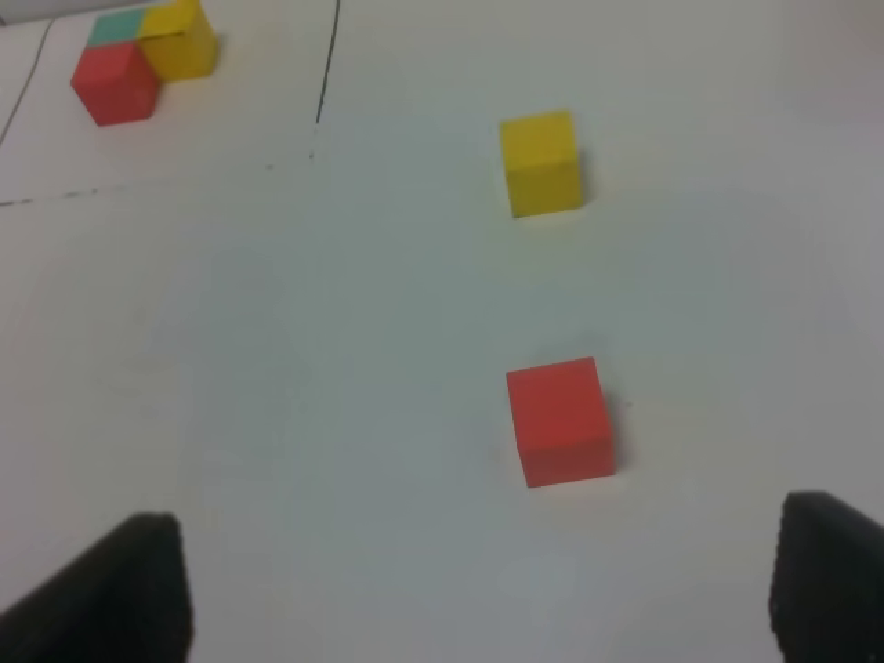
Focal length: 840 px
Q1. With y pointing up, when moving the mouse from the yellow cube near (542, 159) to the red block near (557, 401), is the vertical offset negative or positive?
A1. negative

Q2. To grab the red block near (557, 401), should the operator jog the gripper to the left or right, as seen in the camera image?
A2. right

